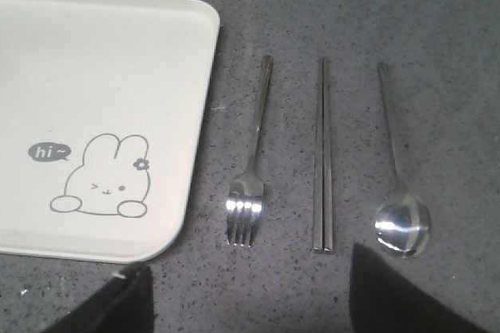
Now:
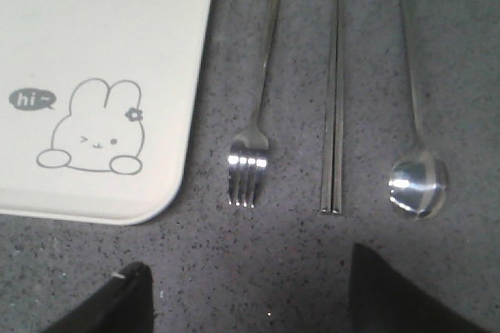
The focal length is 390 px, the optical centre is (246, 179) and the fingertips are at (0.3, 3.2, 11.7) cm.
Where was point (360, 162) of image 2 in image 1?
[348, 205]
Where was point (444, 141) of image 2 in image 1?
[424, 185]
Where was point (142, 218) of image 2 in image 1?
[145, 256]
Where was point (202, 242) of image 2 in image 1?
[201, 280]
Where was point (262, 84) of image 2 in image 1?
[257, 137]
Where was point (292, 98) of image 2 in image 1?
[285, 149]
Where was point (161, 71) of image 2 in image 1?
[167, 127]
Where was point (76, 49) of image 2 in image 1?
[91, 109]
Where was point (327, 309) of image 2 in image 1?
out of view
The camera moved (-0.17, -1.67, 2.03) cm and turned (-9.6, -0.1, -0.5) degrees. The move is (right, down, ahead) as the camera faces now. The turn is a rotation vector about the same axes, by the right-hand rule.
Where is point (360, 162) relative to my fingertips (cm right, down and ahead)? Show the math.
Same point in image 1: (348, 205)
Lens distortion: small
Without the rotation = (348, 205) rotated by (9.6, 0.1, 0.5) degrees = (349, 140)
Shift in y = 140 - 162 = -22 px
Pixels from centre = 140 - 179 = -39 px
Depth = (focal length * move down - pixels from centre * move ahead) / shift = (390 * (-1.67) - (-39) * 2.03) / (-22) = (-651.3 - (-79.17)) / (-22) = -572.13 / (-22) = 26.0 cm
Right of the camera = (x - centre x) * depth / focal length = (360 - 246) * 26.0 / 390 = 7.6 cm
Down from the camera = (y - centre y) * depth / focal length = (162 - 179) * 26.0 / 390 = -1.1 cm
Offset = (right, down, depth) - fingertips = (7.6, -1.1, 26.0) - (0.3, 3.2, 11.7) = (7.3, -4.3, 14.3) cm
Would closing now pinch that exact spot? no
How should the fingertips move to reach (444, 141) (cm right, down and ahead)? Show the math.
Same point in image 1: (424, 185)
Lens distortion: small
Without the rotation = (424, 185) rotated by (9.6, 0.1, 0.5) degrees = (427, 121)
Shift in y = 121 - 141 = -20 px
Pixels from centre = 121 - 179 = -58 px
Depth = (focal length * move down - pixels from centre * move ahead) / shift = (390 * (-1.67) - (-58) * 2.03) / (-20) = (-651.3 - (-117.74)) / (-20) = -533.56 / (-20) = 26.7 cm
Right of the camera = (x - centre x) * depth / focal length = (444 - 246) * 26.7 / 390 = 13.6 cm
Down from the camera = (y - centre y) * depth / focal length = (141 - 179) * 26.7 / 390 = -2.6 cm
Offset = (right, down, depth) - fingertips = (13.6, -2.6, 26.7) - (0.3, 3.2, 11.7) = (13.3, -5.8, 15.0) cm
Would closing now pinch that exact spot? no
